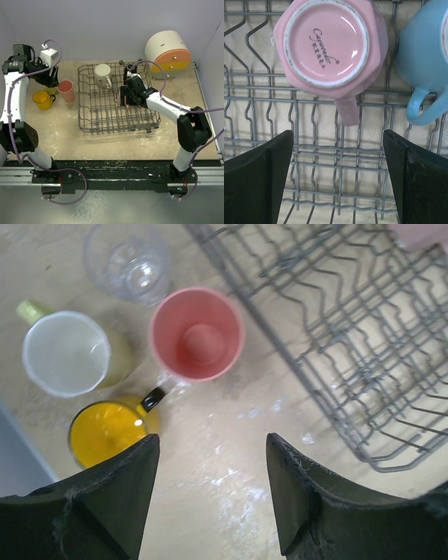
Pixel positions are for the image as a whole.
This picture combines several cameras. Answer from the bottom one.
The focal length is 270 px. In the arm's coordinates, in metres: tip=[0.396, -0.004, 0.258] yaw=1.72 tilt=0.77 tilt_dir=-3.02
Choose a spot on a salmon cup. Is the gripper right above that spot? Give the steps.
Salmon cup: at (197, 333)
Going straight down, the gripper lands at: (215, 401)
Error right in the image ≈ -0.024 m
Error up in the image ≈ 0.095 m
Image right, in the arm's axes = (cos(yaw), sin(yaw)) = (cos(1.72), sin(1.72)) = (-0.149, 0.989)
Image up, in the arm's axes = (-sin(yaw), cos(yaw)) = (-0.989, -0.149)
Move = error right · image right + error up · image up = -0.024 · (-0.149, 0.989) + 0.095 · (-0.989, -0.149) = (-0.090, -0.038) m
New position = tip + move = (0.396, -0.004) + (-0.090, -0.038) = (0.306, -0.042) m
Length of the move = √((-0.090)² + (-0.038)²) = 0.098 m
Lined up (within 0.02 m)? 0.098 ≥ 0.02, so no
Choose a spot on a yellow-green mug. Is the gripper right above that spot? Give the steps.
Yellow-green mug: at (66, 353)
Going straight down, the gripper lands at: (215, 401)
Error right in the image ≈ -0.172 m
Error up in the image ≈ 0.060 m
Image right, in the arm's axes = (cos(yaw), sin(yaw)) = (cos(1.72), sin(1.72)) = (-0.149, 0.989)
Image up, in the arm's axes = (-sin(yaw), cos(yaw)) = (-0.989, -0.149)
Move = error right · image right + error up · image up = -0.172 · (-0.149, 0.989) + 0.060 · (-0.989, -0.149) = (-0.034, -0.179) m
New position = tip + move = (0.396, -0.004) + (-0.034, -0.179) = (0.362, -0.183) m
Length of the move = √((-0.034)² + (-0.179)²) = 0.182 m
Lined up (within 0.02 m)? 0.182 ≥ 0.02, so no
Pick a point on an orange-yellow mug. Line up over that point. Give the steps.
Orange-yellow mug: at (105, 430)
Going straight down, the gripper lands at: (215, 401)
Error right in the image ≈ -0.151 m
Error up in the image ≈ -0.041 m
Image right, in the arm's axes = (cos(yaw), sin(yaw)) = (cos(1.72), sin(1.72)) = (-0.149, 0.989)
Image up, in the arm's axes = (-sin(yaw), cos(yaw)) = (-0.989, -0.149)
Move = error right · image right + error up · image up = -0.151 · (-0.149, 0.989) + (-0.041) · (-0.989, -0.149) = (0.063, -0.143) m
New position = tip + move = (0.396, -0.004) + (0.063, -0.143) = (0.459, -0.147) m
Length of the move = √(0.063² + (-0.143)²) = 0.156 m
Lined up to begin with (within 0.02 m)? 0.156 ≥ 0.02, so no
